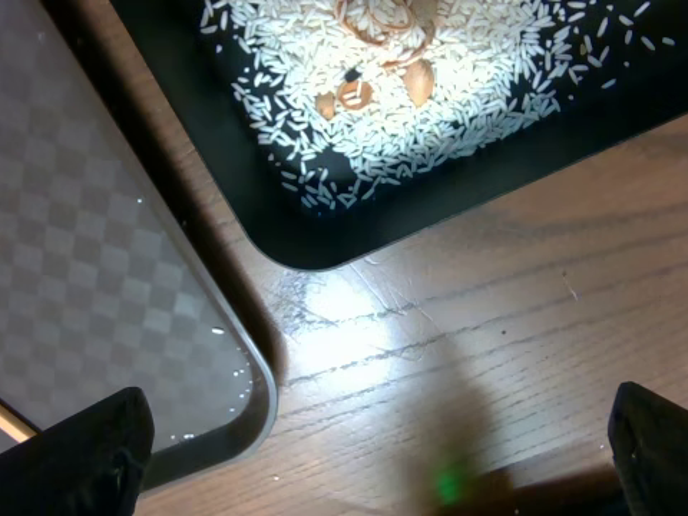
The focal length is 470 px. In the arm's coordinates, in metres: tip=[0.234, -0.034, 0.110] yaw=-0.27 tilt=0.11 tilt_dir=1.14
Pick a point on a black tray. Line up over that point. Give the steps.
Black tray: at (667, 85)
Spot straight below the gripper: (367, 246)
Error right in the image: about 0.114 m
Error up in the image: about 0.070 m
Image right, in the arm's axes = (cos(yaw), sin(yaw)) = (cos(-0.27), sin(-0.27)) = (0.964, -0.267)
Image up, in the arm's axes = (-sin(yaw), cos(yaw)) = (0.267, 0.964)
Move = error right * image right + error up * image up = 0.114 * (0.964, -0.267) + 0.070 * (0.267, 0.964) = (0.129, 0.037) m
Target = tip + move = (0.234, -0.034) + (0.129, 0.037) = (0.363, 0.003) m
Length of the move = sqrt(0.129^2 + 0.037^2) = 0.134 m
Already lined up (within 0.02 m)? 0.134 >= 0.02, so no
